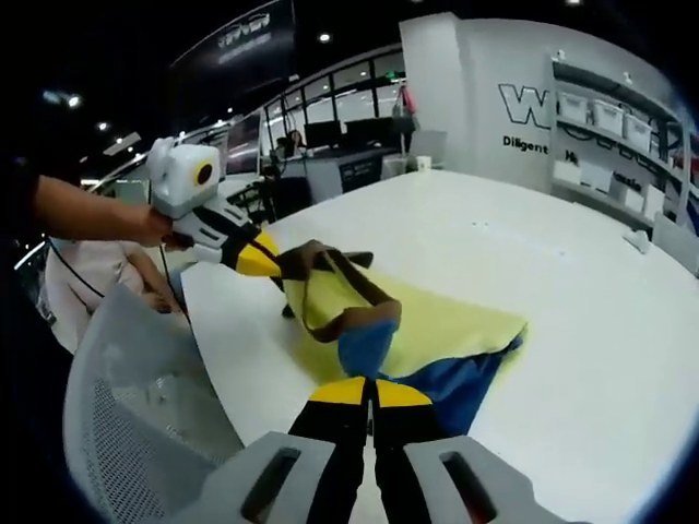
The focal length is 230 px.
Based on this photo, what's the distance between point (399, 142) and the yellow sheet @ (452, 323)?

approx. 268.6 cm

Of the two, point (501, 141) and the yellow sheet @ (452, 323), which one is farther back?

point (501, 141)

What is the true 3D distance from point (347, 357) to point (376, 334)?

approx. 2.3 cm

